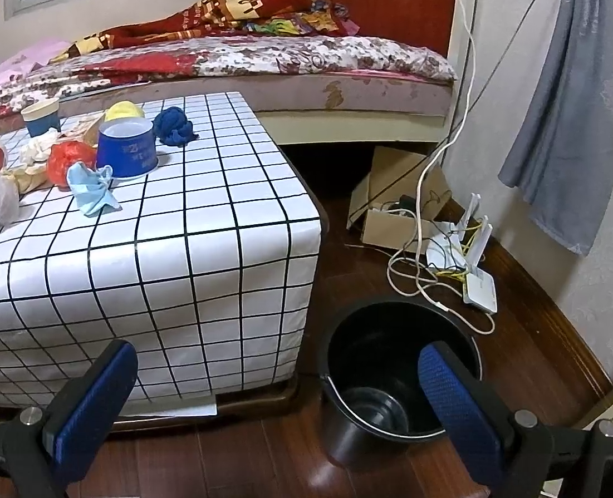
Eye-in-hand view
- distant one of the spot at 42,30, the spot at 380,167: spot at 42,30
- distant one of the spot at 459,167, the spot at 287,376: spot at 459,167
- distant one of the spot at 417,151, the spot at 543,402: spot at 417,151
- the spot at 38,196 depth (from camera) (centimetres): 32.7
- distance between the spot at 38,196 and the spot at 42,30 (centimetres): 209.9
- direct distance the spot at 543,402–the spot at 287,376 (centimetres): 64.5
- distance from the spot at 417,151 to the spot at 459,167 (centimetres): 16.1
